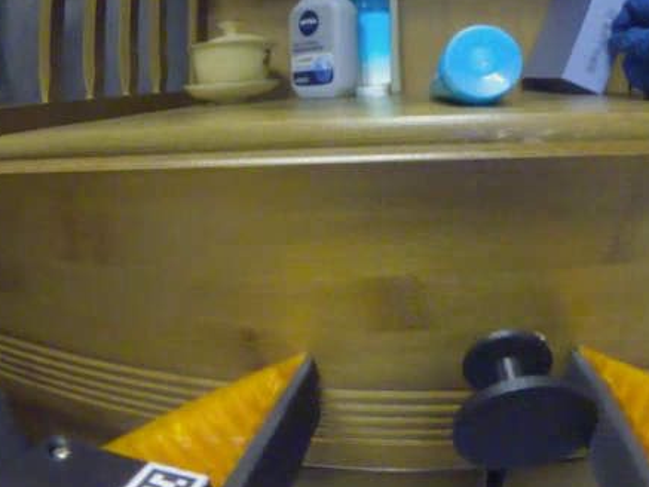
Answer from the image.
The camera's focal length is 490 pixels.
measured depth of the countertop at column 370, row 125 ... 13 centimetres
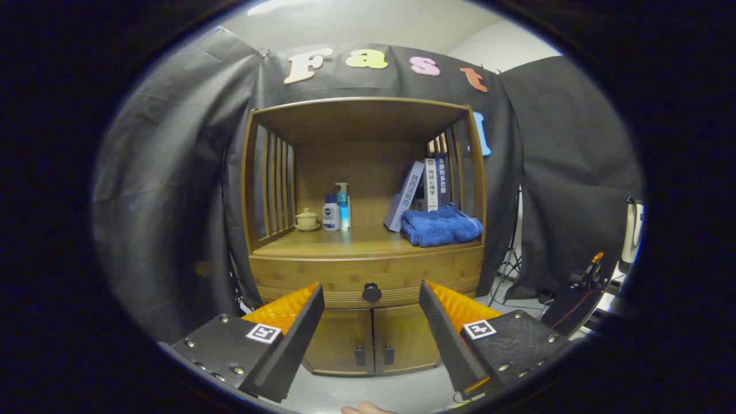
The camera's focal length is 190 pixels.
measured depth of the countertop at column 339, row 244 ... 44 centimetres
